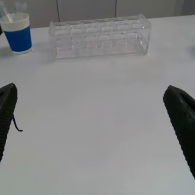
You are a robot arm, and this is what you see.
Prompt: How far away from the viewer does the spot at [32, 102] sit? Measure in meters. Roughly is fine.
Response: 0.36 meters

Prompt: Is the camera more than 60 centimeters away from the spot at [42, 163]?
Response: Nope

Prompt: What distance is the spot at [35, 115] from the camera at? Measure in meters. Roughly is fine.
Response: 0.34 meters

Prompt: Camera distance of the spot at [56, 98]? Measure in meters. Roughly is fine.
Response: 0.37 meters

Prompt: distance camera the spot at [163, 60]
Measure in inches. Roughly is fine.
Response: 19 inches

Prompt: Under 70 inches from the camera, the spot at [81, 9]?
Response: Yep

